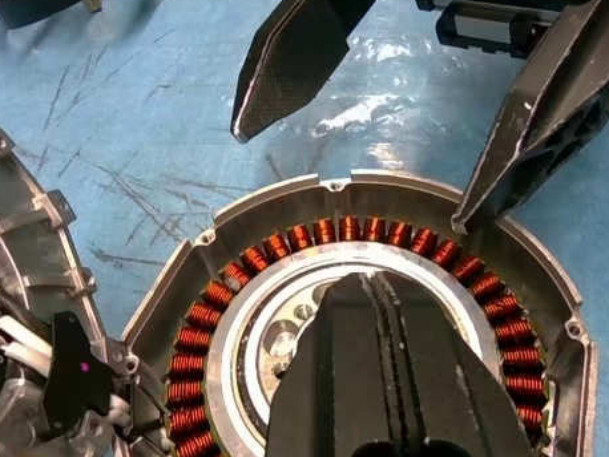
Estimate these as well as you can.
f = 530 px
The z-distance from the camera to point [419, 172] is 175 millimetres.
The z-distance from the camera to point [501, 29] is 147 millimetres.
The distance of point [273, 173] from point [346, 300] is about 104 millimetres.
